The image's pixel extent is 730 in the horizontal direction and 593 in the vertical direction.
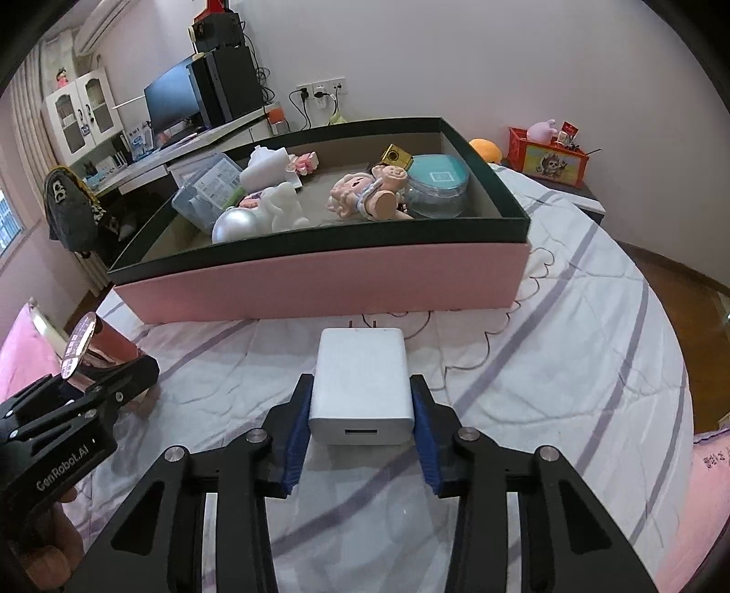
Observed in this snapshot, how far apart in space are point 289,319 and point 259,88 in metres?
1.425

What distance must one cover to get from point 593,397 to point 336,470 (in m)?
0.135

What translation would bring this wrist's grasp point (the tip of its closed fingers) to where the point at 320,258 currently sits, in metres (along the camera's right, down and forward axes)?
(-0.020, -0.062, 0.003)

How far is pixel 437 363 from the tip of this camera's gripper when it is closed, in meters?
0.040

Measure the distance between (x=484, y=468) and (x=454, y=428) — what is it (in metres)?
0.022

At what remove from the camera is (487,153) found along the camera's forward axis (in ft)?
2.732

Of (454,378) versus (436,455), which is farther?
(454,378)

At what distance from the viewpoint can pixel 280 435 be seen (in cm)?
7.9

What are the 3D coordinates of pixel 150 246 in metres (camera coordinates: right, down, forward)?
(-0.188, -0.060, 0.196)

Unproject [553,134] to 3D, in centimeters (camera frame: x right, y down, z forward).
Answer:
(77.6, -71.8, 75.6)

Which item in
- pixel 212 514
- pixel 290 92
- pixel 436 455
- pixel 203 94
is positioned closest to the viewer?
pixel 436 455

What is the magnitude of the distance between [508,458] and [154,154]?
1.879m

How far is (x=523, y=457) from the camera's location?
0.066 meters

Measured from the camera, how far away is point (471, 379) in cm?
12.8

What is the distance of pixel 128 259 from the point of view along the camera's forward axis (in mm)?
171

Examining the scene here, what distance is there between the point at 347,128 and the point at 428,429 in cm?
31.8

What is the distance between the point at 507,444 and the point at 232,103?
1.373 metres

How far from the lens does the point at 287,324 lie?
16.8 cm

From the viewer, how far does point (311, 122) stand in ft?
3.778

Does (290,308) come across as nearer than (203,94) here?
Yes

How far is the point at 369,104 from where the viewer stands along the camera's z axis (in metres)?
1.037

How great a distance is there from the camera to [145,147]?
4.380 feet

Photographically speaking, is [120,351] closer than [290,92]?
Yes

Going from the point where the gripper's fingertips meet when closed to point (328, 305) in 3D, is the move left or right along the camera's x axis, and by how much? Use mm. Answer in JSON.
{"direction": "left", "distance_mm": 19}

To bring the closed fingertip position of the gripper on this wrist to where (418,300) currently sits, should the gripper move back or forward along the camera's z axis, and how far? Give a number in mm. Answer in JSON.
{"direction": "forward", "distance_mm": 21}

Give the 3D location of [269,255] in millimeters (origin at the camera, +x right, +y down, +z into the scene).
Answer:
(-45, -29, 134)

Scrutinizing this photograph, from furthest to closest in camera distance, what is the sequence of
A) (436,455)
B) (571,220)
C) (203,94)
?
(203,94) → (571,220) → (436,455)
